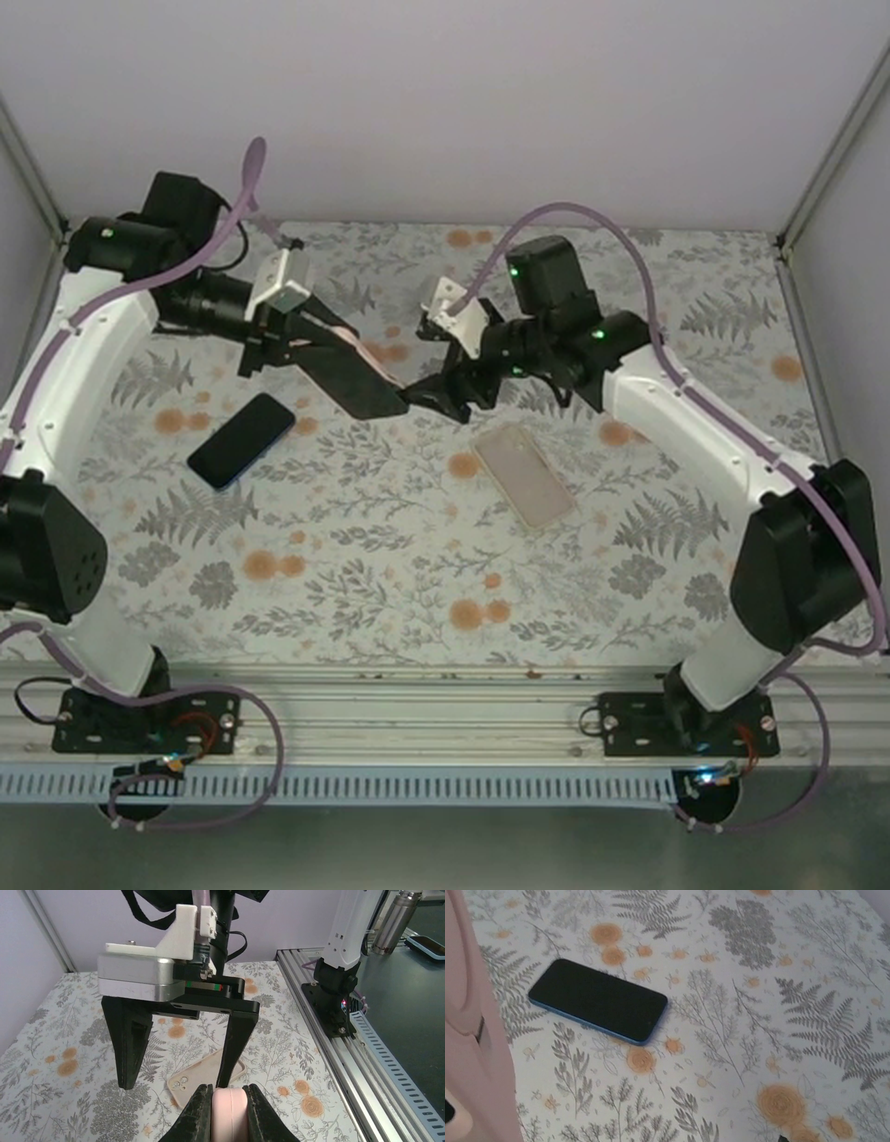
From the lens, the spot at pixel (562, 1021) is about 37.6cm away.
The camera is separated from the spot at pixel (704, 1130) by 32.5cm.
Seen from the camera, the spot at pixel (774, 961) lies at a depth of 46.0cm.
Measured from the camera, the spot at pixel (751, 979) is 43.9cm away.
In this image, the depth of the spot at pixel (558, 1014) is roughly 37.9cm.
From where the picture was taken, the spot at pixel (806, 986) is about 44.1cm away.
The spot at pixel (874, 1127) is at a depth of 34.6cm.
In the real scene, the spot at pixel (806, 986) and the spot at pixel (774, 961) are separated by 5.0cm, point to point.
